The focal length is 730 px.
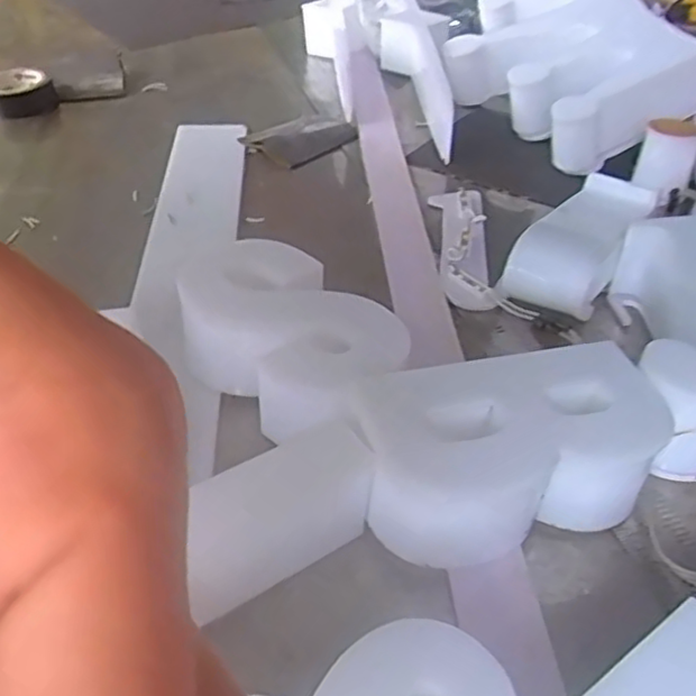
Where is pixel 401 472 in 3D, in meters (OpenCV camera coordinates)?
(0.018, 0.041, 0.241)

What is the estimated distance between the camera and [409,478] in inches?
9.41

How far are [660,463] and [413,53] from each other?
44.3 centimetres

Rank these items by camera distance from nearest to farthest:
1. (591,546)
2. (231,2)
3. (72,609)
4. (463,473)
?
(72,609) → (463,473) → (591,546) → (231,2)

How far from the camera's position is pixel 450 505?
235 millimetres

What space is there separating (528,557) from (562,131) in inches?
12.80

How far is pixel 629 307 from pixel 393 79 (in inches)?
14.09

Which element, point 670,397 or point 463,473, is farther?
point 670,397

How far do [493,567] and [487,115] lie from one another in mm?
441

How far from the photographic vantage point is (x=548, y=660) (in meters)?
0.238

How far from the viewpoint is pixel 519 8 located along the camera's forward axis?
648 mm

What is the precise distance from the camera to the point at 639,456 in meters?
0.245

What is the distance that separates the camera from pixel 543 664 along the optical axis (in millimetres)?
237

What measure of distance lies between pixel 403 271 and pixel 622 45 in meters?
0.258

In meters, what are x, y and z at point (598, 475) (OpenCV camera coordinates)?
(0.085, 0.043, 0.249)

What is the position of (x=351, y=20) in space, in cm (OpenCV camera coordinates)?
(0.4, -29.3, 65.7)

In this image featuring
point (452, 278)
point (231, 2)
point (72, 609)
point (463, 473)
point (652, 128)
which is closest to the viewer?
point (72, 609)

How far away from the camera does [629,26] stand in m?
0.537

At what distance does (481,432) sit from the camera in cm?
25.6

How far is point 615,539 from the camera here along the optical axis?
27.1 centimetres

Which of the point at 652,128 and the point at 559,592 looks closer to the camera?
the point at 559,592

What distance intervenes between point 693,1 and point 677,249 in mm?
604

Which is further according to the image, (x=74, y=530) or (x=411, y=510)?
(x=411, y=510)
